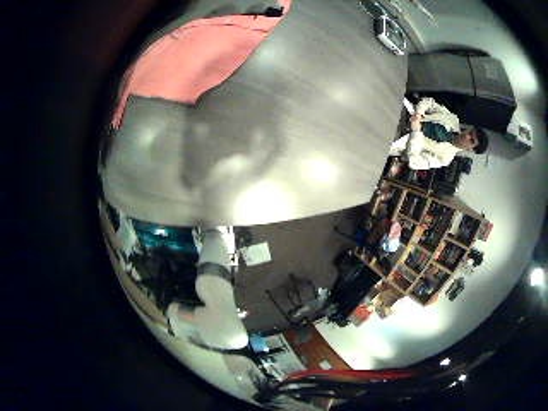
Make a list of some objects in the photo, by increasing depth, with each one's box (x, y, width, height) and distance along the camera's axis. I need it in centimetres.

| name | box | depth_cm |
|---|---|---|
| white box | [240, 241, 32, 24] | 111.4 |
| black chair | [329, 257, 49, 70] | 197.2 |

